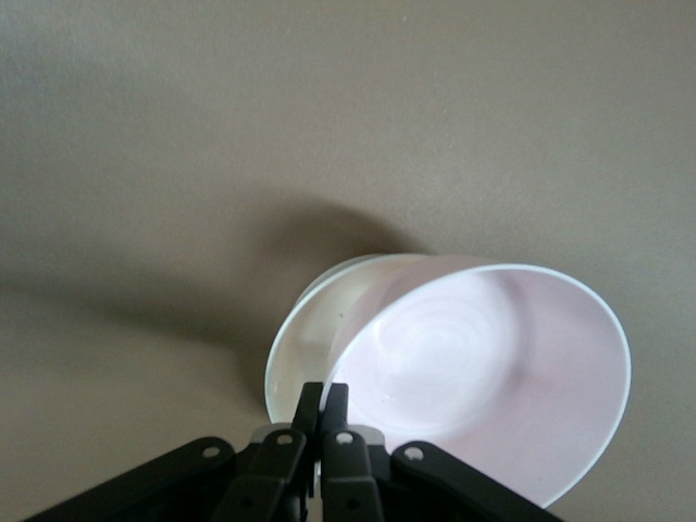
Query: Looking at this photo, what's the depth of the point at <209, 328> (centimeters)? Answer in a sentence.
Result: From the lens, the point at <209, 328> is about 21.3 cm away.
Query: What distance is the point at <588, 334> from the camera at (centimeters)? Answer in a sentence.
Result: The estimated depth of the point at <588, 334> from the camera is 17.2 cm.
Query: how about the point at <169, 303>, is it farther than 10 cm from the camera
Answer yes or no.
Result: yes
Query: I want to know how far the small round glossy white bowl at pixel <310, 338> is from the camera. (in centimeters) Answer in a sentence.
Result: The depth of the small round glossy white bowl at pixel <310, 338> is 21.1 cm.
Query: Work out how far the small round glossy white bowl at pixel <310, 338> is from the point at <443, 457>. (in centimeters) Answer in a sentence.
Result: Measured point to point, the small round glossy white bowl at pixel <310, 338> and the point at <443, 457> are 11.0 cm apart.
